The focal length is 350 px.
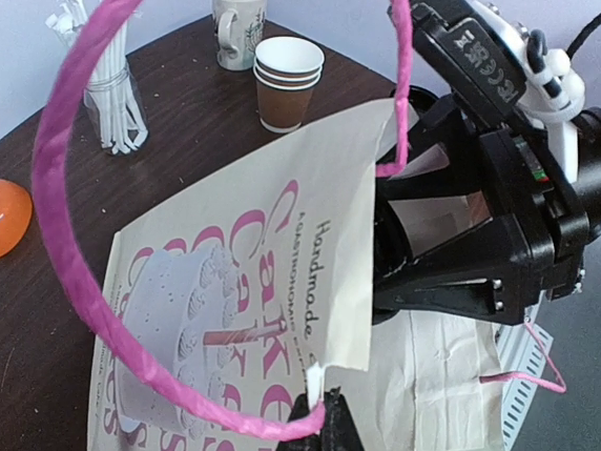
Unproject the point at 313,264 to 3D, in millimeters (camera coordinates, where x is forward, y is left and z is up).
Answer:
(109, -4, -12)

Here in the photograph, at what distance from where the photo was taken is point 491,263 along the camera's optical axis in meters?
0.114

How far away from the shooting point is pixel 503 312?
139 mm

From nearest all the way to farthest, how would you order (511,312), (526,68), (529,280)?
(526,68) → (529,280) → (511,312)

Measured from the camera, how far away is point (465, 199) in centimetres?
19.9

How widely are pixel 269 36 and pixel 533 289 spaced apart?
2.251 ft

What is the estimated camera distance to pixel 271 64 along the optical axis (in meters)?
0.398

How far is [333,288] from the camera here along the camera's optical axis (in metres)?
0.097

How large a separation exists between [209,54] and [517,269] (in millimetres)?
637

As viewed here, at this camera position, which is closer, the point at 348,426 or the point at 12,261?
the point at 348,426

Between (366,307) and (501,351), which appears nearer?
(366,307)

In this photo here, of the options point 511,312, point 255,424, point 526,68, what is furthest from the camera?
point 511,312

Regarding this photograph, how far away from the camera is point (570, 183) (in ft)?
0.363

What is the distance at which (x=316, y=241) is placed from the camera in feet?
0.371

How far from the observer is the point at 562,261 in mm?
114

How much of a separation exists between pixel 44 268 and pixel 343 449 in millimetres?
429

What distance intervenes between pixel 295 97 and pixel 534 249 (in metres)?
0.380

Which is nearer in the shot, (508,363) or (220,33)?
(508,363)

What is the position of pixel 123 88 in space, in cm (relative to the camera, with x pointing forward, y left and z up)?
(37.3, 21.7, 16.5)

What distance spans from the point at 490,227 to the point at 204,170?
391 millimetres

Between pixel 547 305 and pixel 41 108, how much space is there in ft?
2.833

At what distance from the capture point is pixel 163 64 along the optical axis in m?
0.566

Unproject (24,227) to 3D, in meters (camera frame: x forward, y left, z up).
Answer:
(0.366, 0.360, -0.002)
